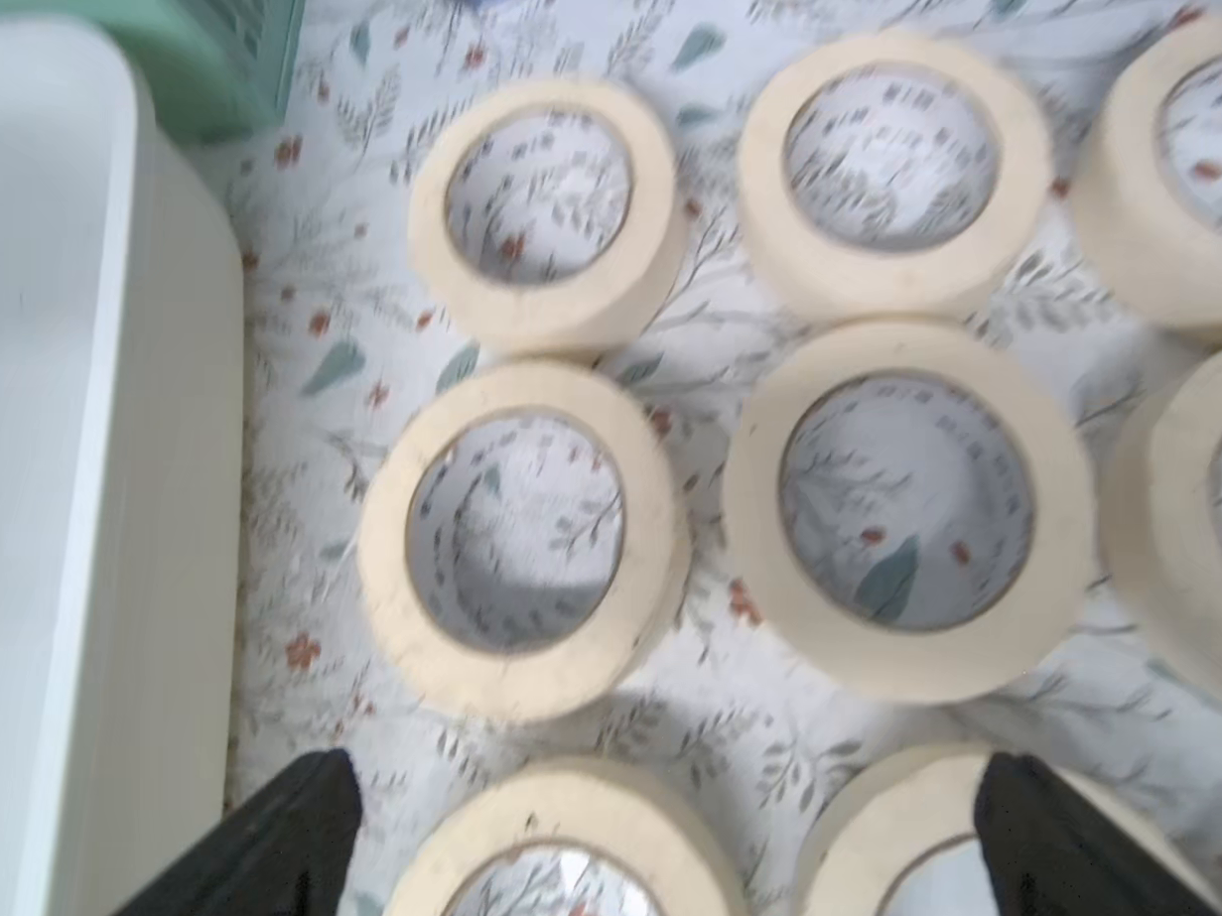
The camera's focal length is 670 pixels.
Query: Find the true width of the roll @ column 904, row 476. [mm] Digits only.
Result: 116
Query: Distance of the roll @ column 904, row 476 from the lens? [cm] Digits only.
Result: 25.7
